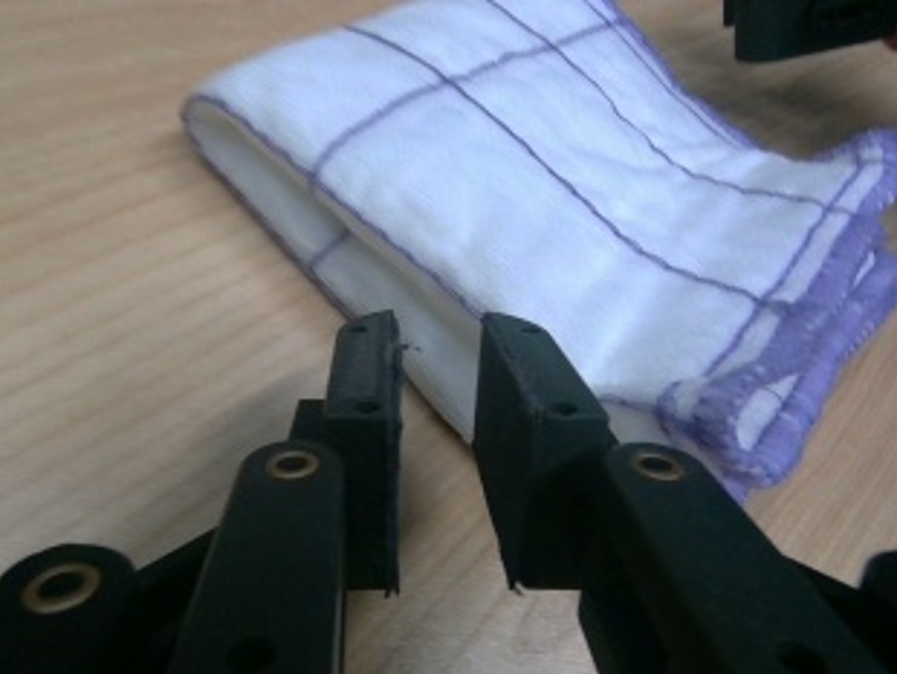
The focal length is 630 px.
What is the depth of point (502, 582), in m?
0.112
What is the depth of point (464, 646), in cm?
10.5
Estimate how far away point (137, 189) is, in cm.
14.3
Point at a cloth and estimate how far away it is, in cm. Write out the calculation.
Location: (475, 157)
Edges: (224, 76), (844, 361)
Apparent span = sqrt((844 - 224)**2 + (361 - 76)**2) = 682 px
Real span ~ 14.4 cm
Distance from the camera = focal length * real span / apparent span = 630 * 14.4 / 682 = 13.3 cm
